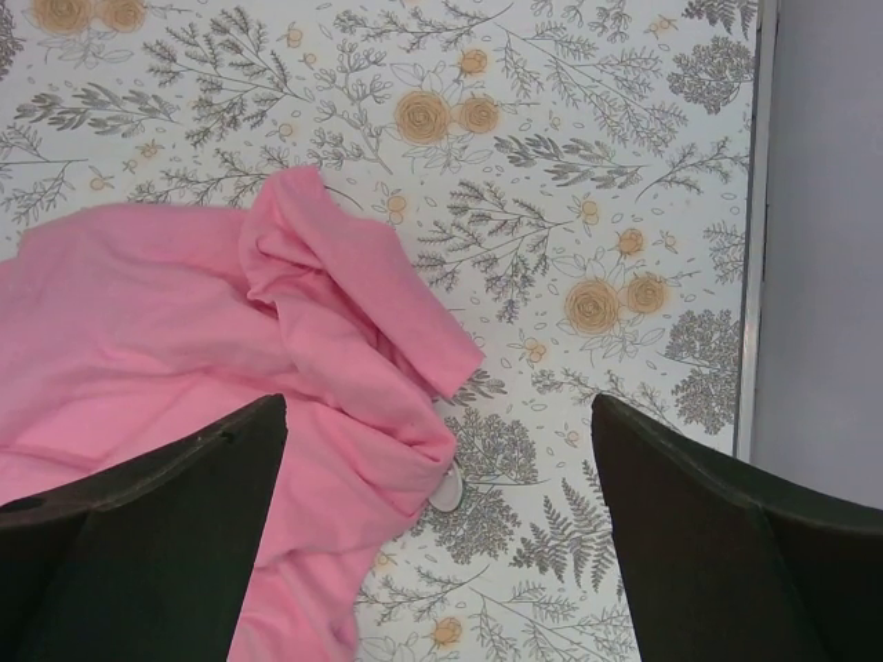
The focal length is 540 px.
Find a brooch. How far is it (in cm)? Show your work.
Location: (449, 488)
Opposite edges: (438, 511), (462, 475)
Apparent span = √((462 − 438)² + (511 − 475)²) = 43 px
Actual span ≈ 3.0 cm
Distance = focal length × actual span ÷ apparent span = 540 × 3.0 ÷ 43 = 37.7 cm
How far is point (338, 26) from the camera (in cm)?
38.4
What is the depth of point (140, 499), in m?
0.079
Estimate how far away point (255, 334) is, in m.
0.330
